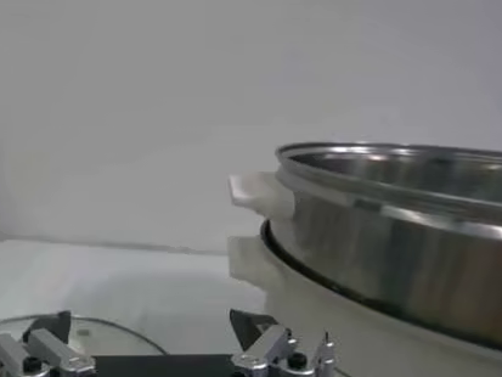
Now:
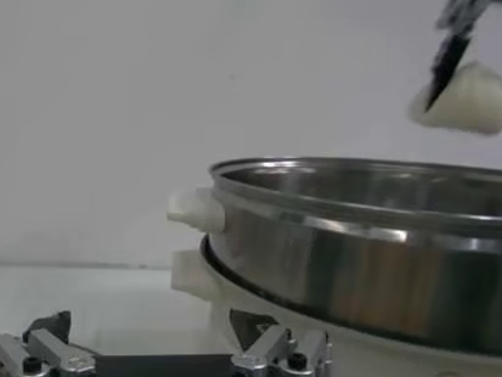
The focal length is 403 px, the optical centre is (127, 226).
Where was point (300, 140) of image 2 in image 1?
[362, 123]
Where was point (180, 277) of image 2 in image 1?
[239, 265]
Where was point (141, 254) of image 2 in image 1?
[184, 237]
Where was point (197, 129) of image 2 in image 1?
[251, 109]
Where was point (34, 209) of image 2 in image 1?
[78, 187]
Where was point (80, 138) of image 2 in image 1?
[128, 115]
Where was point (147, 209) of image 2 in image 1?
[193, 191]
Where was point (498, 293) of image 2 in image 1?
out of view
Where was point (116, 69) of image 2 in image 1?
[168, 44]
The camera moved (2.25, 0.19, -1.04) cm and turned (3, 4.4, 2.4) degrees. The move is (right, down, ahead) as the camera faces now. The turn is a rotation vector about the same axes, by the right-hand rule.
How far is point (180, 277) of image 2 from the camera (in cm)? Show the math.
Same point in image 1: (239, 265)
Lens distortion: small
Without the rotation = (239, 265) rotated by (-3, -4.4, -2.4) degrees = (209, 281)
Shift in x = 209 - 180 = 29 px
Pixels from centre = 209 - 127 = 82 px
Depth = (focal length * move right - pixels from centre * move ahead) / shift = (403 * 2.25 - 82 * (-1.04)) / 29 = (906.75 - (-85.28)) / 29 = 992.03 / 29 = 34.2 cm
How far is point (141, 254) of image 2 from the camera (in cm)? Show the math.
Same point in image 1: (184, 237)
Lens distortion: small
Without the rotation = (184, 237) rotated by (-3, -4.4, -2.4) degrees = (154, 256)
Shift in x = 154 - 141 = 13 px
Pixels from centre = 154 - 127 = 27 px
Depth = (focal length * move right - pixels from centre * move ahead) / shift = (403 * 2.25 - 27 * (-1.04)) / 13 = (906.75 - (-28.08)) / 13 = 934.83 / 13 = 71.9 cm
